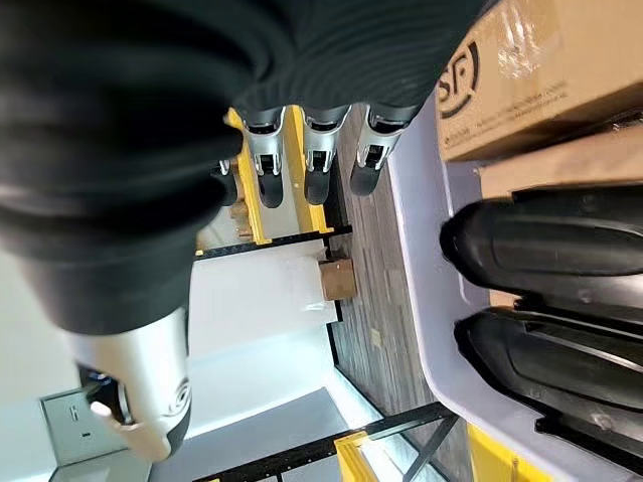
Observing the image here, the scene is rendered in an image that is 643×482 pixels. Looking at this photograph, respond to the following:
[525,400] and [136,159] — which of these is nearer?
[136,159]

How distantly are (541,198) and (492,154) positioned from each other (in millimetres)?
87

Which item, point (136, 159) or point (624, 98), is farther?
point (624, 98)

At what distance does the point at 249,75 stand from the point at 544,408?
476mm

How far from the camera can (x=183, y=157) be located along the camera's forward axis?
54mm

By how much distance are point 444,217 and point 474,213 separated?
2.02 inches

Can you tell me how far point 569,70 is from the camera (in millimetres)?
273

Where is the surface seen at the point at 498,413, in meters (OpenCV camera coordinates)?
(0.231, 0.226, 0.419)

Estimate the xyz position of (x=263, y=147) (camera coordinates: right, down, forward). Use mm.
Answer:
(-28, -44, 150)

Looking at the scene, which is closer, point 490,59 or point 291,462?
point 490,59

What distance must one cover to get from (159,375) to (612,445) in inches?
17.21

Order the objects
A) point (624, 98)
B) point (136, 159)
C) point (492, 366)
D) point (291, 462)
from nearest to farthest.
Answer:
point (136, 159) → point (624, 98) → point (492, 366) → point (291, 462)

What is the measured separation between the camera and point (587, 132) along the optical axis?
321mm

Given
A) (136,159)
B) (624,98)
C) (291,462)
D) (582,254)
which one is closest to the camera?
(136,159)

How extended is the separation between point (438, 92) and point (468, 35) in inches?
2.67

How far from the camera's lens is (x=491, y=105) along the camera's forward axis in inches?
13.69

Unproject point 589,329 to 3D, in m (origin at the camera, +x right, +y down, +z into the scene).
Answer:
(0.262, 0.087, 0.321)

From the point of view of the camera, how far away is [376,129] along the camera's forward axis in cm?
12.5

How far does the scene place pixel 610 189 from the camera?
0.292 metres

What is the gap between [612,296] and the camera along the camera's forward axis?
11.62 inches

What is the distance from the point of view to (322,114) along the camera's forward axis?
0.429 ft

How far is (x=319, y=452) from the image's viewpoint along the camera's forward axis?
2.612 feet

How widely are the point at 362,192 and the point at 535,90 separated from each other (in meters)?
0.242
